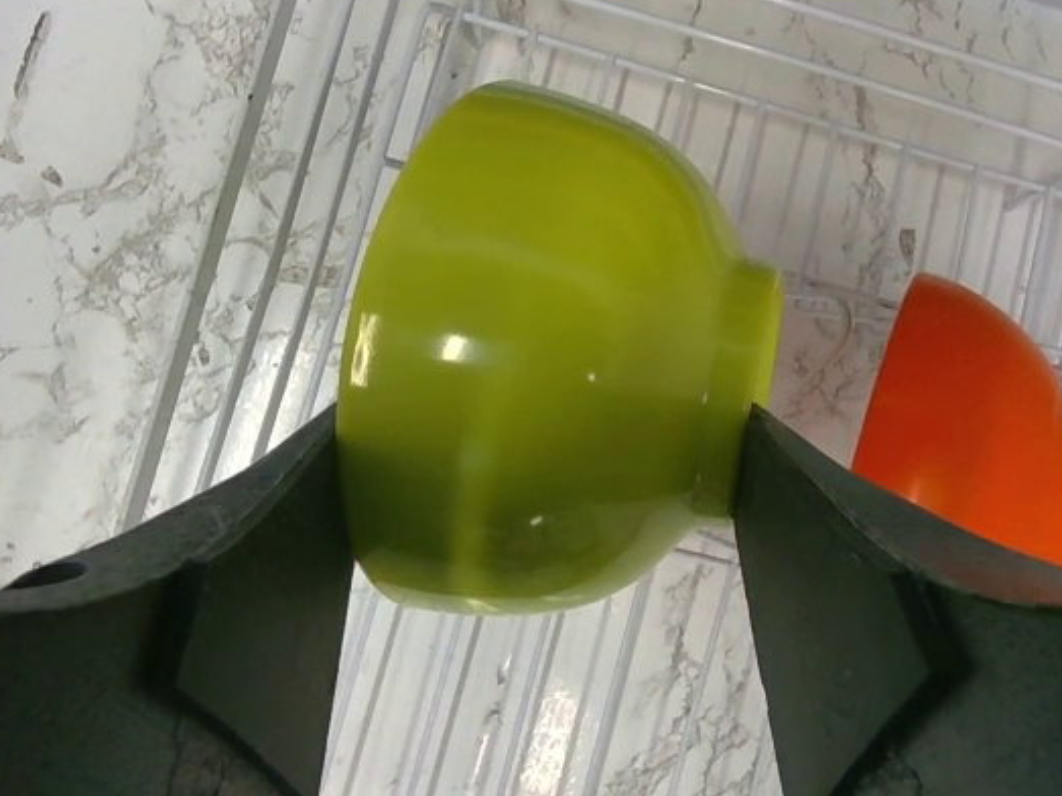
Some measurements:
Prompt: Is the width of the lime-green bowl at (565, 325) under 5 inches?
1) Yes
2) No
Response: 1)

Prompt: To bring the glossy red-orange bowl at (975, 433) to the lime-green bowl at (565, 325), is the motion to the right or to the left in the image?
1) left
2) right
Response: 1)

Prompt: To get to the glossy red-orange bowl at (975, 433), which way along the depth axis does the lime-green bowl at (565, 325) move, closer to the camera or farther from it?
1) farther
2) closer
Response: 1)

